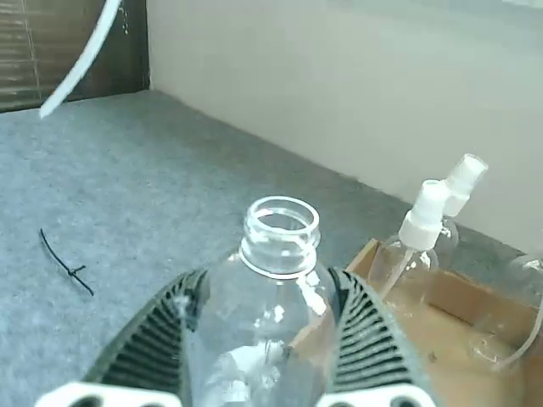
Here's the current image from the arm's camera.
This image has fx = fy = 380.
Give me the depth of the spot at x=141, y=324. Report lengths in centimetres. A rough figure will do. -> about 9 cm
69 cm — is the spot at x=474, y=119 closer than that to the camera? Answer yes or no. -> yes
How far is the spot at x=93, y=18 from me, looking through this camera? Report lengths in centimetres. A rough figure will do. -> about 62 cm
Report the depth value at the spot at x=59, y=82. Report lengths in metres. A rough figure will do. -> about 0.62 m
